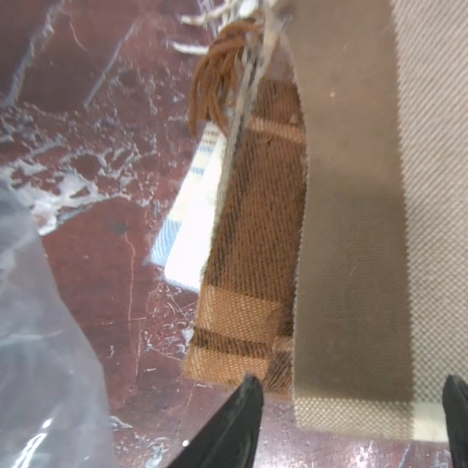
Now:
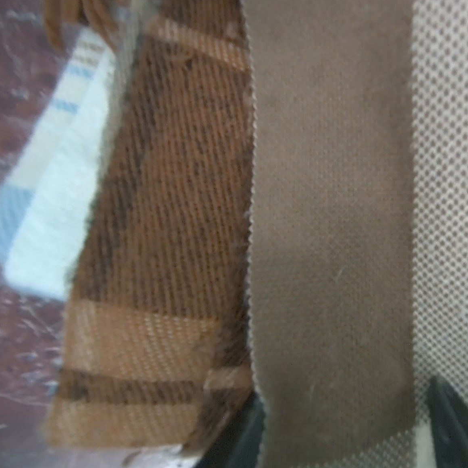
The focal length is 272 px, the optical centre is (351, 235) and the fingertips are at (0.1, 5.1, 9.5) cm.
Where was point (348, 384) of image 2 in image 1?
[355, 347]
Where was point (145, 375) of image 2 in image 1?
[239, 335]
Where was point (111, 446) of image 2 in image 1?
[218, 381]
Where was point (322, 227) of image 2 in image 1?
[343, 240]
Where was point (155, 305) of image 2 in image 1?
[246, 290]
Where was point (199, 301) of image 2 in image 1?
[271, 289]
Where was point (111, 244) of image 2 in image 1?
[224, 253]
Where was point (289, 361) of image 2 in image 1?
[317, 326]
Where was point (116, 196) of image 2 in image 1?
[227, 224]
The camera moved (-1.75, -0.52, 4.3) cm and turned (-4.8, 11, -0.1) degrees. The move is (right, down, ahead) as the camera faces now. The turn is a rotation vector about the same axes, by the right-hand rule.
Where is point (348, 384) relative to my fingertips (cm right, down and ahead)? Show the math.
In image 1: (355, 347)
Lens distortion: small
Without the rotation = (355, 347) rotated by (4.8, -11, 0.1) degrees = (303, 323)
Parallax in y = 323 - 384 = -61 px
Pixels from centre = 323 - 235 = 88 px
Depth = (focal length * move down - pixels from centre * move ahead) / parallax = (272 * (-0.52) - 88 * 4.3) / (-61) = (-141.44 - 378.4) / (-61) = -519.84 / (-61) = 8.5 cm
Right of the camera ≈ -0.1 cm
Down from the camera ≈ 4.4 cm
Offset = (right, down, depth) - fingertips = (-0.1, 4.4, 8.5) - (0.1, 5.1, 9.5) = (-0.2, -0.7, -1.0) cm
Would the fingertips close on that exact spot? maybe
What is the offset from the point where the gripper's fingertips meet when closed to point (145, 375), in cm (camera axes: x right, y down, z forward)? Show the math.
In image 1: (239, 335)
Lens distortion: small
Without the rotation = (239, 335) rotated by (4.8, -11, 0.1) degrees = (176, 319)
Parallax in y = 319 - 375 = -56 px
Pixels from centre = 319 - 235 = 84 px
Depth = (focal length * move down - pixels from centre * move ahead) / parallax = (272 * (-0.52) - 84 * 4.3) / (-56) = (-141.44 - 361.2) / (-56) = -502.64 / (-56) = 9.0 cm
Right of the camera ≈ -6.8 cm
Down from the camera ≈ 4.3 cm
Offset = (right, down, depth) - fingertips = (-6.8, 4.3, 9.0) - (0.1, 5.1, 9.5) = (-6.9, -0.8, -0.5) cm
Would the fingertips close on that exact spot? no
